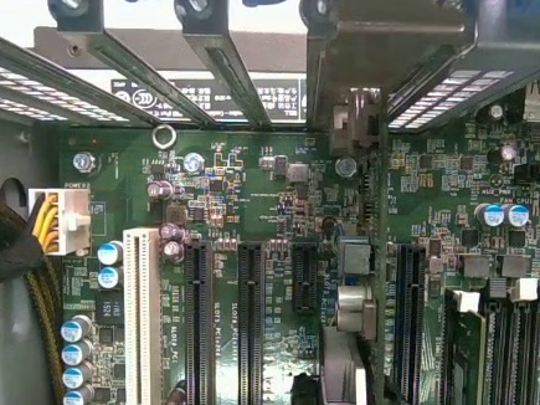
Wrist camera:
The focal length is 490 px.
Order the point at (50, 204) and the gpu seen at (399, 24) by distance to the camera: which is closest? The gpu seen at (399, 24).
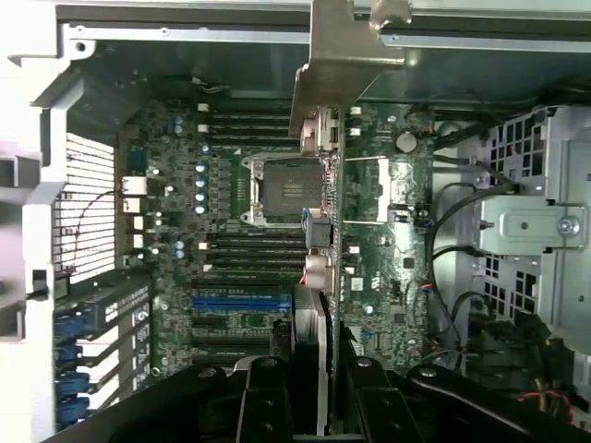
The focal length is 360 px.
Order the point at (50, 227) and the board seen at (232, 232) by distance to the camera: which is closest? The point at (50, 227).
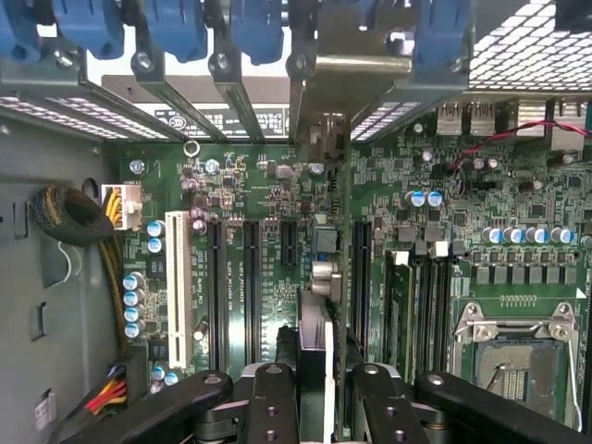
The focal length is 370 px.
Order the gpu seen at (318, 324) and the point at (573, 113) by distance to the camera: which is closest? The gpu seen at (318, 324).
